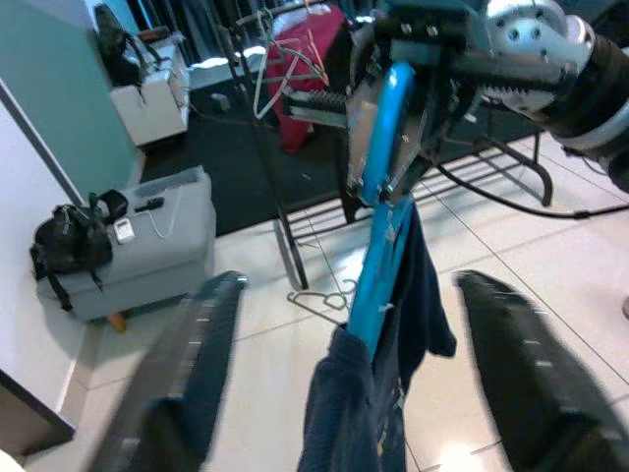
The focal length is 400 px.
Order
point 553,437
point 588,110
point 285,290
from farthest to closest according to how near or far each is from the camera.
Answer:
point 285,290 > point 588,110 > point 553,437

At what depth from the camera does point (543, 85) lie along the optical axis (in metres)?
0.174

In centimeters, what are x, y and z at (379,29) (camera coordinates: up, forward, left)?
(9.4, 18.4, -3.0)

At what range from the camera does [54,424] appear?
1023 mm

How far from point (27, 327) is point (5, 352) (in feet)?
0.269

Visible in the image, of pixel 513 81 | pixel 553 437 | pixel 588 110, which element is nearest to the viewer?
pixel 553 437

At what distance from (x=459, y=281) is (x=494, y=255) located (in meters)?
1.374

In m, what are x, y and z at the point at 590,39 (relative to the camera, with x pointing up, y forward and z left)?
(0.122, 0.251, -0.174)

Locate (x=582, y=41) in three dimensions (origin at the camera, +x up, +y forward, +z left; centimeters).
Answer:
(12.3, 25.4, -17.1)

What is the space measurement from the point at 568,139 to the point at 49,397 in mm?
1258

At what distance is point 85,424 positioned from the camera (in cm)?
109.1

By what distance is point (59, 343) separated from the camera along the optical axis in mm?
1115

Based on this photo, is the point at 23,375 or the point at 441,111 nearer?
the point at 441,111

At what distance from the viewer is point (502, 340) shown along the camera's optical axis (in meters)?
0.083

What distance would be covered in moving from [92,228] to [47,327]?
302 mm

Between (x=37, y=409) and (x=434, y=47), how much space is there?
4.025ft

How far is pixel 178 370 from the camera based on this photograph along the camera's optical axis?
69 mm

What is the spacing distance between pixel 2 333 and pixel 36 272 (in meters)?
0.177

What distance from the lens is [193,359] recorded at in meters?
0.072

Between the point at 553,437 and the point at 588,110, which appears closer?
the point at 553,437

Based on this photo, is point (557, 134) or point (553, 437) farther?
point (557, 134)

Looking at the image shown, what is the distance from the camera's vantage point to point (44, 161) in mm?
1321

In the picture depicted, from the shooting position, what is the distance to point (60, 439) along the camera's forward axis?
1.046 m
